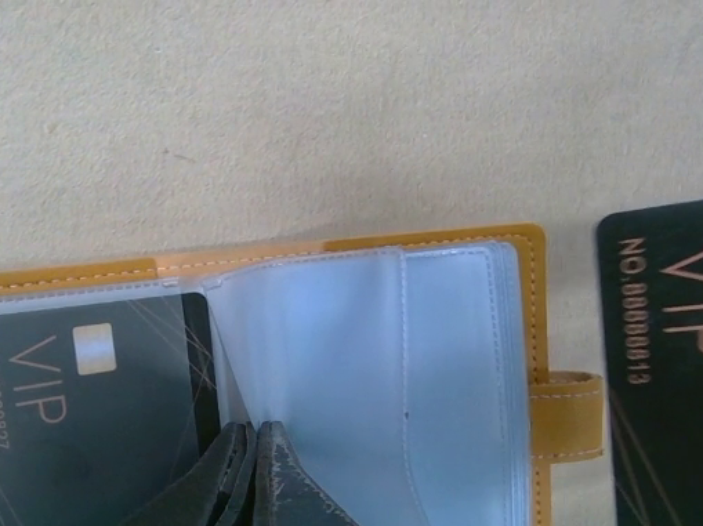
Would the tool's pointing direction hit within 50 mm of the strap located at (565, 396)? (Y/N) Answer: N
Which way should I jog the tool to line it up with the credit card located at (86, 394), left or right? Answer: left
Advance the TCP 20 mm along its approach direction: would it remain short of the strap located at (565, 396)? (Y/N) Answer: N
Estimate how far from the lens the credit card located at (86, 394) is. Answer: 135 mm
